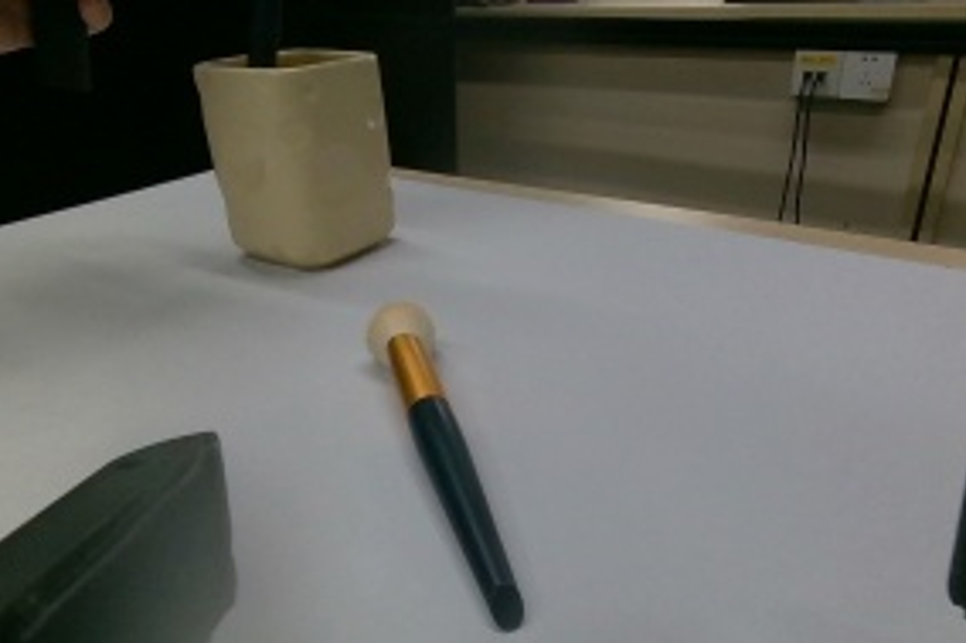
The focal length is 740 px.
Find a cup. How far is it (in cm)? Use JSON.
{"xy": [297, 127], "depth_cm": 38.3}
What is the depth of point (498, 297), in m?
0.384
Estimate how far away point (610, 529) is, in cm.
22.4
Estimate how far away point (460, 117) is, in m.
1.771
